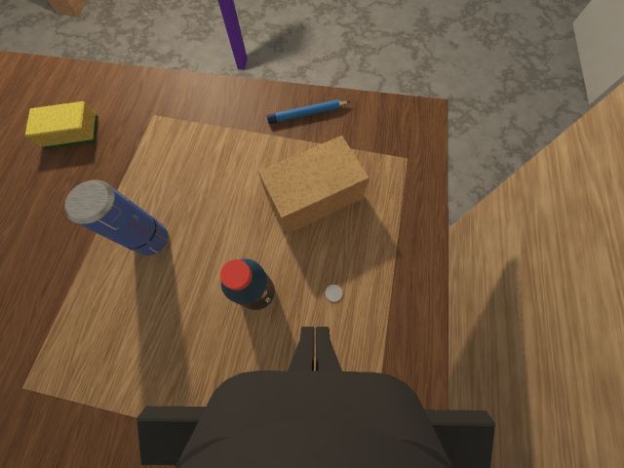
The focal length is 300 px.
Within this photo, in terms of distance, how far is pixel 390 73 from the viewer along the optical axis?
61.31 inches

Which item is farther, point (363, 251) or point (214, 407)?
point (363, 251)

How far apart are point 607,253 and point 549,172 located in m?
0.215

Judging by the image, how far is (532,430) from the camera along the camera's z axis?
1.784ft

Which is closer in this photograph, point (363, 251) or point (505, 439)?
point (363, 251)

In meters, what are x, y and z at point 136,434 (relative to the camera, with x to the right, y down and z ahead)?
(-0.214, 0.244, 0.359)

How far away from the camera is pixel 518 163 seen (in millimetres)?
1367

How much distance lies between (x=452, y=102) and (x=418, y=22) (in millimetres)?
584

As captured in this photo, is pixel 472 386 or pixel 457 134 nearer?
pixel 472 386

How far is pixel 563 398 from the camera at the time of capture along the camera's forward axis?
0.489 m

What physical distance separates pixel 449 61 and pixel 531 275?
1432 mm

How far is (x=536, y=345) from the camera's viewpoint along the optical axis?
56.3 centimetres

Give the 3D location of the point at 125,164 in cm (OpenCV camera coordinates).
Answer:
(-30.9, -11.5, 48.8)

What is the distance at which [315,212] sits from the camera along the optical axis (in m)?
0.418

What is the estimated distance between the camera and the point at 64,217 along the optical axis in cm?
45.7

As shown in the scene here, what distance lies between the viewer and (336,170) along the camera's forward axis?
0.405 meters

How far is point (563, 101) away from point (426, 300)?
1715 millimetres
